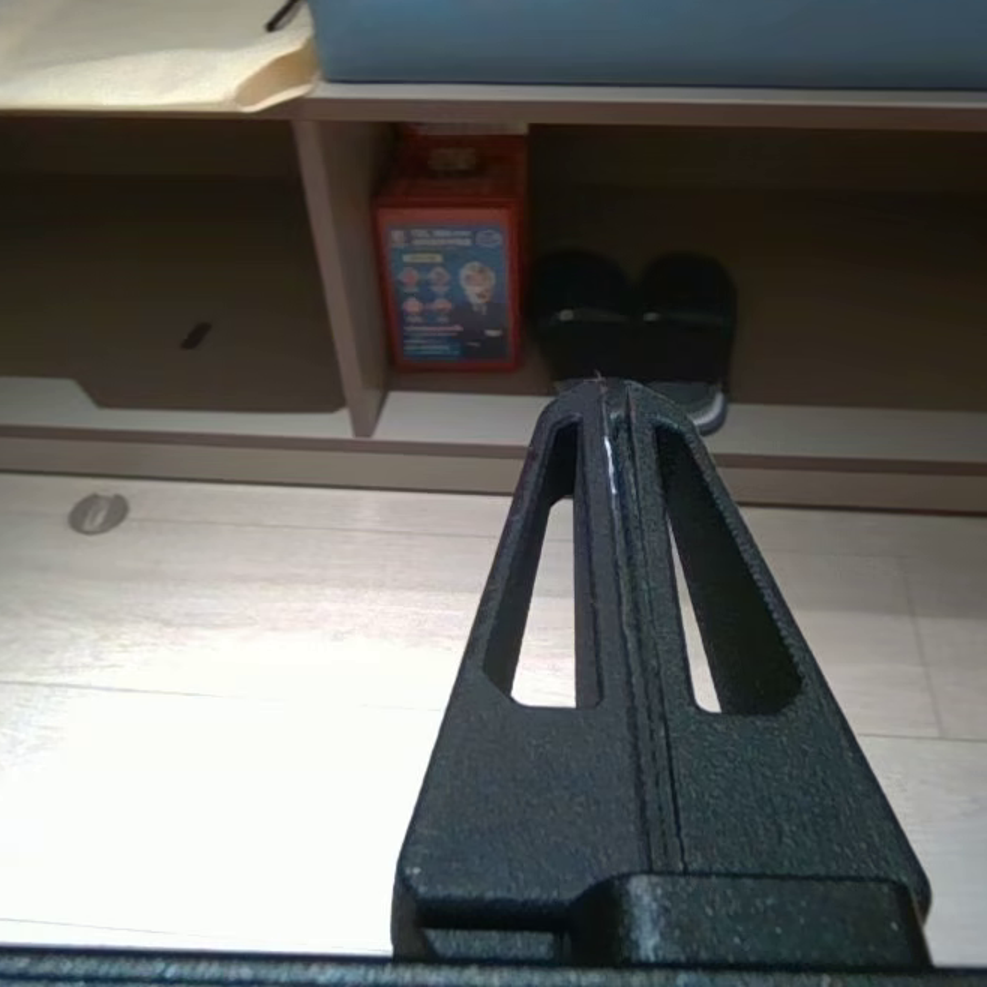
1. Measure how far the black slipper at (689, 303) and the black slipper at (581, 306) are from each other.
12 cm.
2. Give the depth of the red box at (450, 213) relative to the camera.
92 cm.
